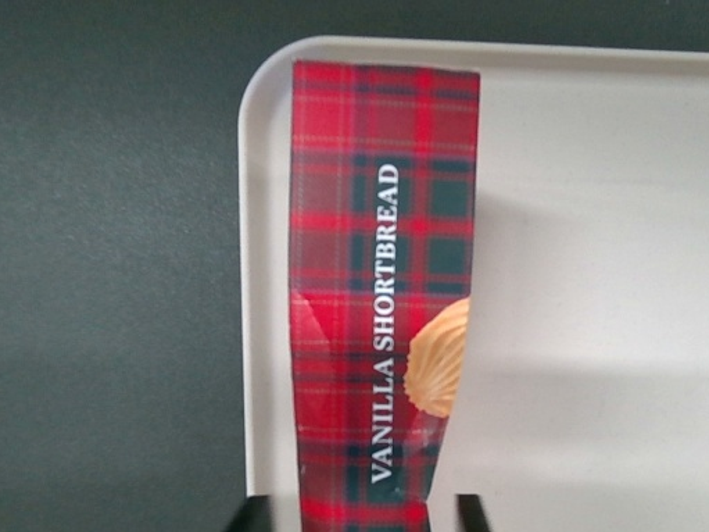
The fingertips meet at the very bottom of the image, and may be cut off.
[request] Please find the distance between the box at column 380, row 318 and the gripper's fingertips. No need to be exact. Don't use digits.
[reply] Three inches
